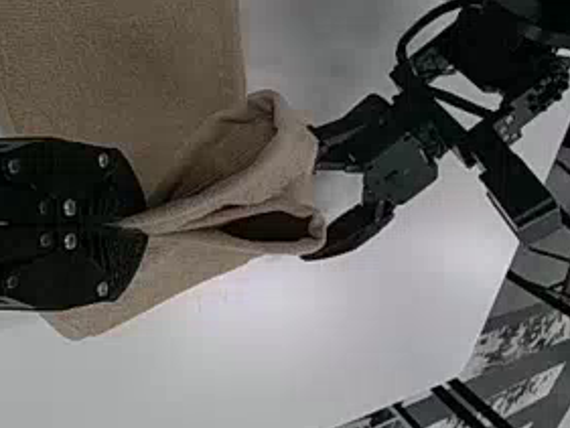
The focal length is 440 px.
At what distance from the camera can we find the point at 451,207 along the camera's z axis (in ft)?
1.91

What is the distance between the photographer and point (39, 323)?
14.11 inches

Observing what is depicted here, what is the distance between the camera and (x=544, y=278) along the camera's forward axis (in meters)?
2.75

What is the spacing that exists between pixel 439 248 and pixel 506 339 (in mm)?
2842

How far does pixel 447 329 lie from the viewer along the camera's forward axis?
0.71m

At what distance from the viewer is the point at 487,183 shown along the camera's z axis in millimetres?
290

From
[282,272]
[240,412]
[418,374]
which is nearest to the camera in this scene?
[282,272]

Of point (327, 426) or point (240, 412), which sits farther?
point (327, 426)

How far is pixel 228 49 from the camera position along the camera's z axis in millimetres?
341

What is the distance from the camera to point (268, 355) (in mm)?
519

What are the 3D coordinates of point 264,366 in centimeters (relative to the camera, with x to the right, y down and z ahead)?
(-2.4, 18.1, 52.1)

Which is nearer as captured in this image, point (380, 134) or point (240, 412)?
point (380, 134)

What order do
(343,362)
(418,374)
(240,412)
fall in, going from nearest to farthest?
(240,412), (343,362), (418,374)

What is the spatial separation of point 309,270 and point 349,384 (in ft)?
0.79

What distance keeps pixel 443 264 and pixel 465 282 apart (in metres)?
0.09

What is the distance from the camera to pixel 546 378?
3.82 m

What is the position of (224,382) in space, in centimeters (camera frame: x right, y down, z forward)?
(-6.9, 19.1, 49.8)

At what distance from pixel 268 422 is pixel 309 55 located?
1.492 ft

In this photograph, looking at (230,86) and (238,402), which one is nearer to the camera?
(230,86)

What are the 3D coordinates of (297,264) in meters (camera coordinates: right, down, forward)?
(0.013, 0.055, 0.479)

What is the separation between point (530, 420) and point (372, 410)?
4.38m

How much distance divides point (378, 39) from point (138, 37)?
0.22m

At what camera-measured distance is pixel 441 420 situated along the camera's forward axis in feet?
9.82
